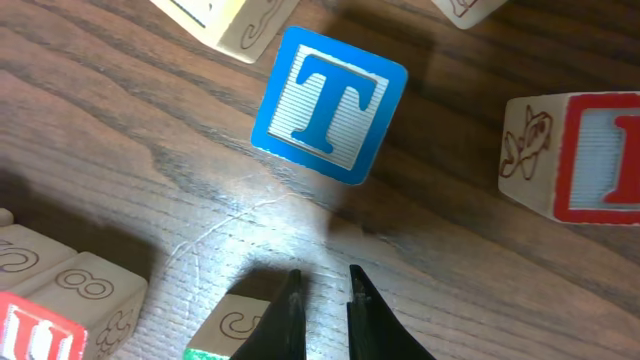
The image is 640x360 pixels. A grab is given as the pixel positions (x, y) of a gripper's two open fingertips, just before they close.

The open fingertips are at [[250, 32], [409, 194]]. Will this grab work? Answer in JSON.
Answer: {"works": false, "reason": "blocked"}

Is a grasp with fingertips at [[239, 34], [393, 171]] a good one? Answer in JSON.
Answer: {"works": false, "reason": "blocked"}

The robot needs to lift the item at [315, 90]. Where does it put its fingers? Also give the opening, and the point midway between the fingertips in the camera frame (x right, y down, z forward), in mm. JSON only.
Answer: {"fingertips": [[291, 193], [389, 20]], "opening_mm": 59, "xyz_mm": [6, -20, 98]}

